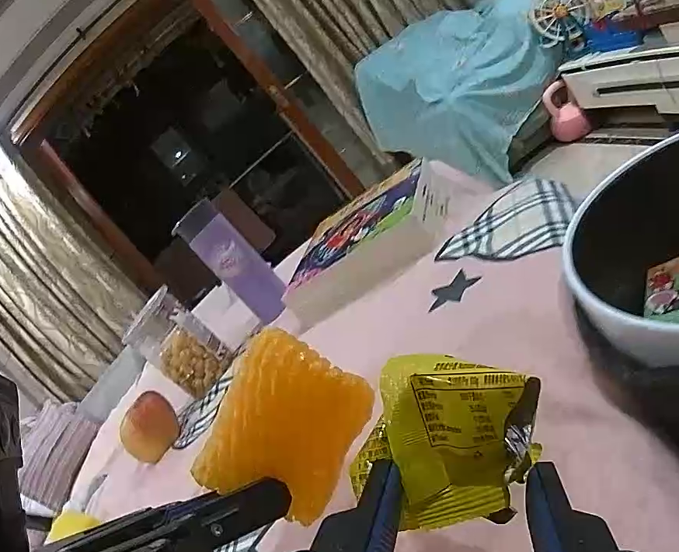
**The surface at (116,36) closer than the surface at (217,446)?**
Nope

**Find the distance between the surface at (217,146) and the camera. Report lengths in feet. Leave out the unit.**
11.8

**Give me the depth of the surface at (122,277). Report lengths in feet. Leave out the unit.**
9.0

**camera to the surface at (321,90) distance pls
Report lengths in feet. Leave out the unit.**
9.1

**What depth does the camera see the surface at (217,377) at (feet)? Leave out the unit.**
2.2

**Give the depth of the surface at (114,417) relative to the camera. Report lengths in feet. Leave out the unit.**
7.1

